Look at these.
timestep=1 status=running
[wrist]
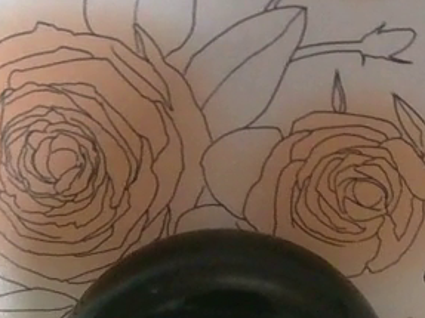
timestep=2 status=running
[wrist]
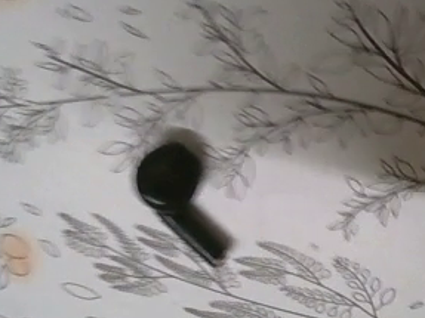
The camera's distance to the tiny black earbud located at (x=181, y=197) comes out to 134 millimeters.
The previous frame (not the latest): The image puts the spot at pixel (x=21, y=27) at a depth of 81 millimeters.
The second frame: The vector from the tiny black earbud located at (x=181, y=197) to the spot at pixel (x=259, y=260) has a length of 26 millimeters.
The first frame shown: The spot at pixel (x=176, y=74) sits 82 millimeters from the camera.
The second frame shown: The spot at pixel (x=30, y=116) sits 148 millimeters from the camera.
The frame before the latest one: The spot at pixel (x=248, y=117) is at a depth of 84 millimeters.
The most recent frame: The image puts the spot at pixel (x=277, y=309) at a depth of 145 millimeters.
